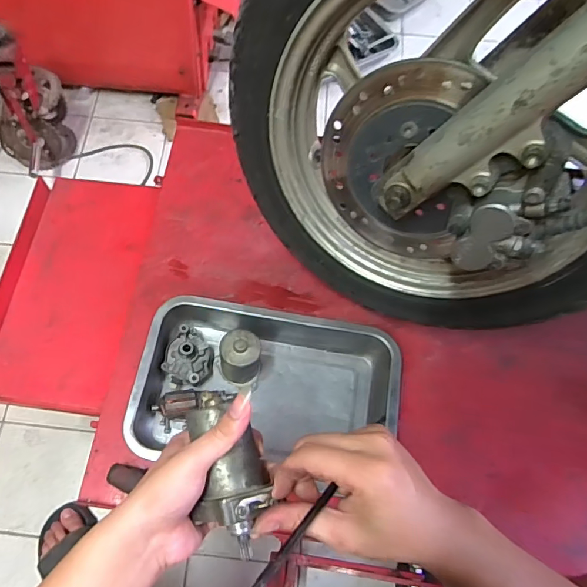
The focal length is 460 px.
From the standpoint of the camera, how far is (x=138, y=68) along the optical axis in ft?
3.942

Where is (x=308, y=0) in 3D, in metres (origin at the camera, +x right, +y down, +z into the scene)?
(0.008, -0.239, 0.426)

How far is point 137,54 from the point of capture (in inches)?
46.68

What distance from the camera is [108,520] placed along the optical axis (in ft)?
0.945

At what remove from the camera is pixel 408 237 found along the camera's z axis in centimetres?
50.4

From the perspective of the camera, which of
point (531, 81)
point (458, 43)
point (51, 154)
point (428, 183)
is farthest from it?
point (51, 154)

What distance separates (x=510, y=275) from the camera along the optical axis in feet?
1.648

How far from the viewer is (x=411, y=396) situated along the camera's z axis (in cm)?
60.3

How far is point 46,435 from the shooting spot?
31.37 inches

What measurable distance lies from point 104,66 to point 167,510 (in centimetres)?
122.3

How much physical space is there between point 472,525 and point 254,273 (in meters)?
0.427

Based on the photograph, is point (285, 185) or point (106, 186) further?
point (106, 186)

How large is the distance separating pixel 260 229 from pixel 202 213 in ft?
0.292

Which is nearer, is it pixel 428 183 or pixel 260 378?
pixel 428 183

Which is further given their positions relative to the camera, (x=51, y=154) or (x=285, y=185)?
(x=51, y=154)

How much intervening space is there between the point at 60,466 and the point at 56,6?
1.061 meters

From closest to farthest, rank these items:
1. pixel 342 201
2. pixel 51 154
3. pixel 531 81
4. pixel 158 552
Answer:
pixel 158 552 → pixel 531 81 → pixel 342 201 → pixel 51 154

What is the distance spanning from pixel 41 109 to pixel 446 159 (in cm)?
91.7

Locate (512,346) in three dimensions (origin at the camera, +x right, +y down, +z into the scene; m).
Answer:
(0.275, 0.073, 0.621)

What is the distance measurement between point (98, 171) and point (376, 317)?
81.4 centimetres

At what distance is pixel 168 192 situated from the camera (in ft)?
2.294

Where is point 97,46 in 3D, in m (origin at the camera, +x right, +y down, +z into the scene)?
(-0.491, -0.600, 1.185)

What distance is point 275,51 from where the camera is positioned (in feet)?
1.522
